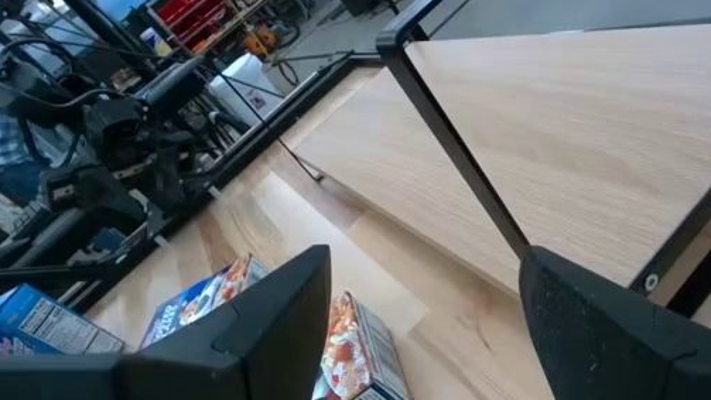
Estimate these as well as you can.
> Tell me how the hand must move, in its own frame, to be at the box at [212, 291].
left 6.1 inches, then down 6.2 inches, then forward 9.0 inches
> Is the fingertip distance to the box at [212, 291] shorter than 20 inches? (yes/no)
yes
